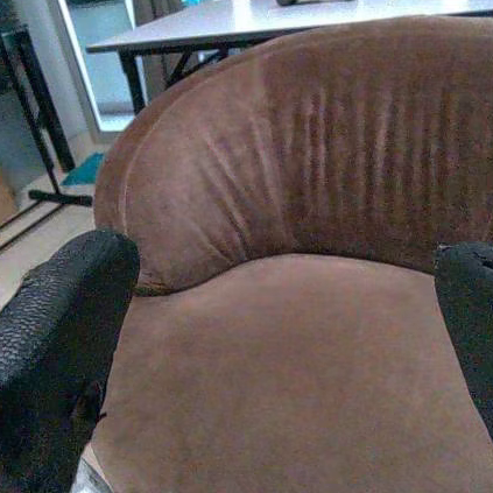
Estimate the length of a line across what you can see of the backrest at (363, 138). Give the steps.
Physical size ≈ 39.2 cm
Endpoints: (356, 256), (370, 22)
Size in the image = √((370 - 356)² + (256 - 22)²) = 234 px
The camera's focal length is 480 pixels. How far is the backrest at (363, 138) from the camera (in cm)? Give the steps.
Depth = focal length × physical size / size in the image = 480 × 39.2 / 234 = 80.4 cm
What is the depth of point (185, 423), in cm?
55.9
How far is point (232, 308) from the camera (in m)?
0.733
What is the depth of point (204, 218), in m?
0.803
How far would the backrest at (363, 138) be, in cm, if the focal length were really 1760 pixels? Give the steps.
Depth = focal length × physical size / size in the image = 1760 × 39.2 / 234 = 294.8 cm
